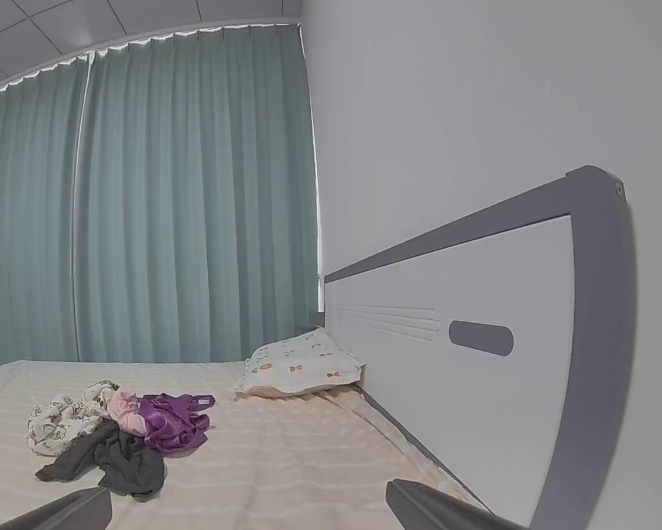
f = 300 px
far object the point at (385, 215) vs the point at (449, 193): The point at (385, 215)
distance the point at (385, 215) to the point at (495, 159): 46 cm
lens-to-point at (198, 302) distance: 181 cm
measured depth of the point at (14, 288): 149 cm
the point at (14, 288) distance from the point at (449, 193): 271 cm
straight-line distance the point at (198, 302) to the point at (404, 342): 150 cm
